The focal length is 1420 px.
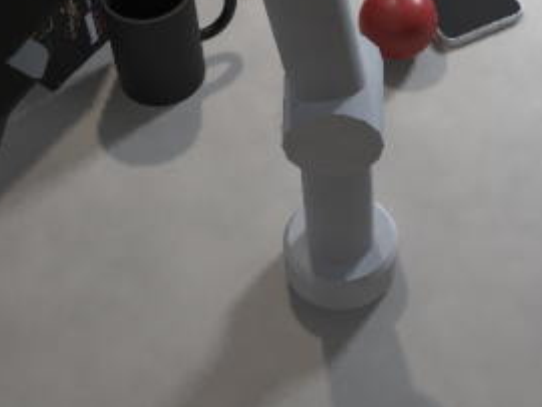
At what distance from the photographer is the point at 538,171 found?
1.056 metres

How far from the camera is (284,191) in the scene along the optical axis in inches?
41.80

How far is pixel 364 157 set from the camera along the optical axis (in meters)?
0.862

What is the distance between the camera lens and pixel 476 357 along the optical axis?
0.970 m

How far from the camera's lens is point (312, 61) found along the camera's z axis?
0.806 metres

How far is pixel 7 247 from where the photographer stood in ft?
3.444

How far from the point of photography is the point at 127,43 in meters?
1.062

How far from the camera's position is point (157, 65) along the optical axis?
3.533 feet
